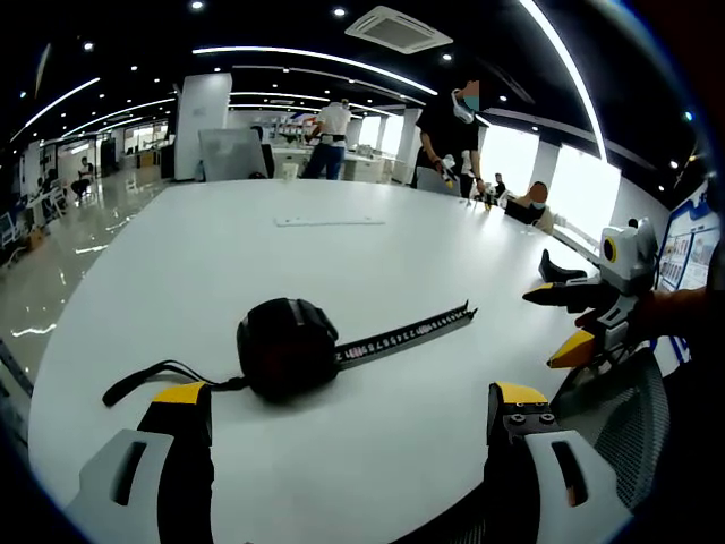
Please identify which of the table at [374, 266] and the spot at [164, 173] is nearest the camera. table at [374, 266]
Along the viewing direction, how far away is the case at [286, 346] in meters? 0.167
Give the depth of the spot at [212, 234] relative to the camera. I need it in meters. 0.463
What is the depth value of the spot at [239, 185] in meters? 0.885
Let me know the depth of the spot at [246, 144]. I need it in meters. 1.108
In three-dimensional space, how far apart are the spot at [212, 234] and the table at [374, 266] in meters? 0.366
